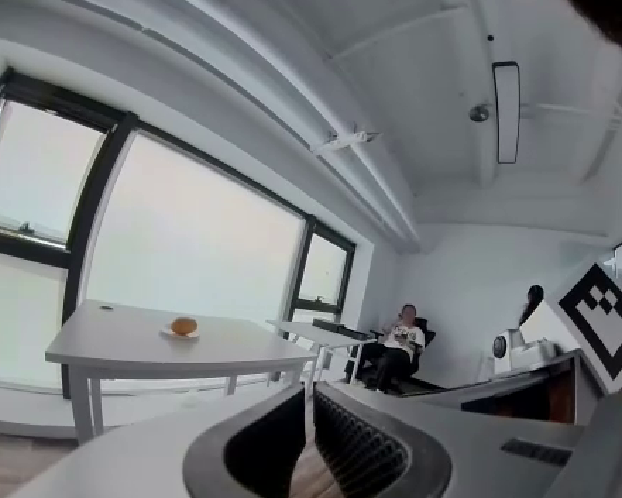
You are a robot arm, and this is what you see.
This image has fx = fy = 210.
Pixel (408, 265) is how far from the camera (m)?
3.06
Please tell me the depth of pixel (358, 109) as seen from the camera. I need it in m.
1.95
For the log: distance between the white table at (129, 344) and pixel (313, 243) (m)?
1.86
